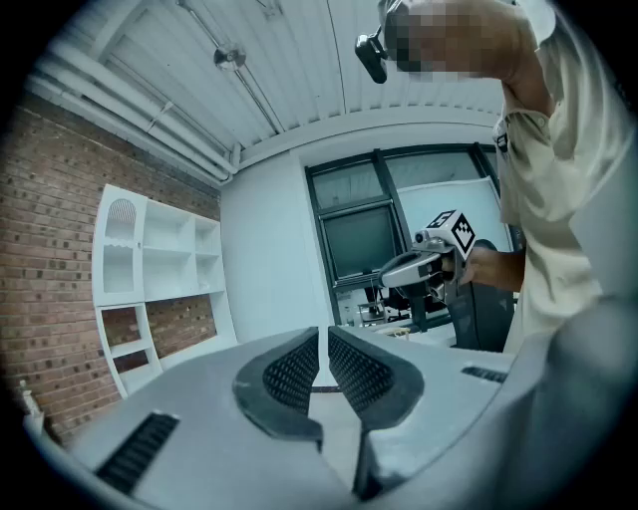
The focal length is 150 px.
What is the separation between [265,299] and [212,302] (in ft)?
1.739

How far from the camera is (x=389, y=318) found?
1.599 m

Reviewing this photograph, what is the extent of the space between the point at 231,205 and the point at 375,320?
87.94 inches

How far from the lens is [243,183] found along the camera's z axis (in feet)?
5.527

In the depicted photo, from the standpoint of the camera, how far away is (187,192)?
1.244 meters

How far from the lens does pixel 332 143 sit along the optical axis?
1480mm

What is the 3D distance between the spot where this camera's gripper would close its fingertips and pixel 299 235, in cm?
140.1

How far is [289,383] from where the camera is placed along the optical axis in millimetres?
70

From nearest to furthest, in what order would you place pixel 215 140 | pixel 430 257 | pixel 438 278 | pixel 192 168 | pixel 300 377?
1. pixel 300 377
2. pixel 430 257
3. pixel 438 278
4. pixel 192 168
5. pixel 215 140

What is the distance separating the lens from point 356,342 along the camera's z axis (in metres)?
0.072

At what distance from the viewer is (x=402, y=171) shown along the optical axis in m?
1.658

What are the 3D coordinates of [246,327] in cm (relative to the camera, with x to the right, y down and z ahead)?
(-81.8, 81.5, 148.3)

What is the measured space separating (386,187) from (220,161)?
6.046 feet

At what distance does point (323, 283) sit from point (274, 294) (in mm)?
508

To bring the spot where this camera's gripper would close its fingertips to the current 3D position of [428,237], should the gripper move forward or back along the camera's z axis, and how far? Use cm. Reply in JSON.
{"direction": "forward", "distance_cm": 14.0}

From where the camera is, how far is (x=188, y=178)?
1.255m

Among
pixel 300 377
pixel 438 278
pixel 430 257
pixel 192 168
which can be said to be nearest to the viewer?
pixel 300 377

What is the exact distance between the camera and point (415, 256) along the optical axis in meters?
0.253

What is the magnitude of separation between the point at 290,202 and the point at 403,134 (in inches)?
63.32

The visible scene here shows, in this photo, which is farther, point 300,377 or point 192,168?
point 192,168

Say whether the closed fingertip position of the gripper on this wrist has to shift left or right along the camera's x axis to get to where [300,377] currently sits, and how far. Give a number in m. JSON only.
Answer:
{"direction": "left", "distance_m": 0.020}

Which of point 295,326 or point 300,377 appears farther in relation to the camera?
point 295,326

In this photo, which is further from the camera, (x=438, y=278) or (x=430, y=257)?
(x=438, y=278)

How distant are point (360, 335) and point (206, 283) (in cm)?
142.6

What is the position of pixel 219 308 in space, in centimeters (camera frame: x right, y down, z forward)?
(-95.0, 51.4, 122.6)

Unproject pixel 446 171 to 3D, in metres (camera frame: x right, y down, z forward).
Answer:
(1.731, -1.138, 1.558)

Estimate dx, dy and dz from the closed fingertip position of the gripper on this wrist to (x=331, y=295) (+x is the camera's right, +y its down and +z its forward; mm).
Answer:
(108, 376, 1419)
